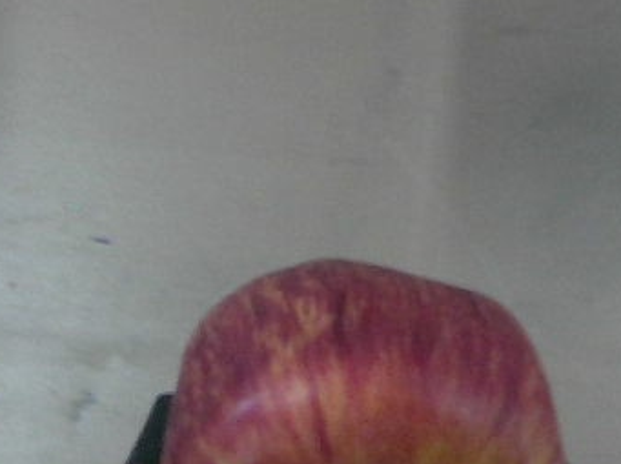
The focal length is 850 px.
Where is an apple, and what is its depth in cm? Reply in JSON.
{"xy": [365, 421], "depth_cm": 10.6}
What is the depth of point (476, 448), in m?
0.106
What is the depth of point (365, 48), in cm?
29.4
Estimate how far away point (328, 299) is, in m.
0.123
